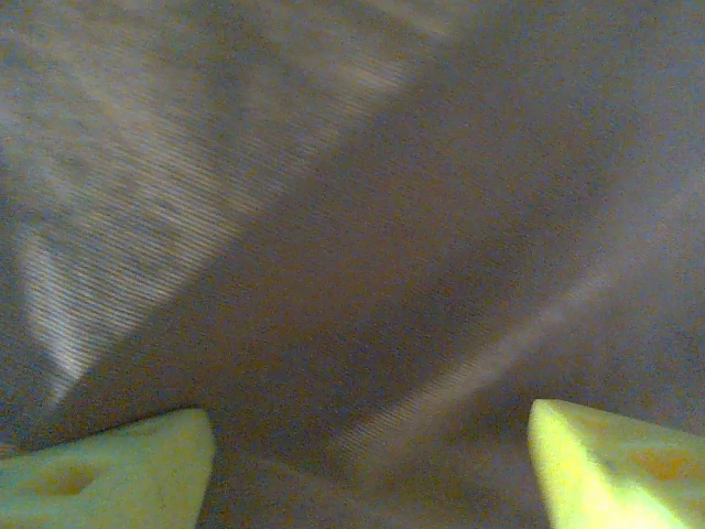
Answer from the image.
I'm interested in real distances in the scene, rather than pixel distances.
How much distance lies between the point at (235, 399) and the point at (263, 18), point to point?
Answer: 0.080 m or so.
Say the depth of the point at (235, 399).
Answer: Roughly 0.093 m.
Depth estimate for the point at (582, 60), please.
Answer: About 0.105 m from the camera.
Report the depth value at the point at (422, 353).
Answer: 0.102 m from the camera.
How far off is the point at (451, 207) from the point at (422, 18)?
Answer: The distance is about 0.043 m.
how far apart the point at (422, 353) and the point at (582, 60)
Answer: Best guess: 0.082 m.
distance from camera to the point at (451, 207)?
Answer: I'd say 0.100 m.
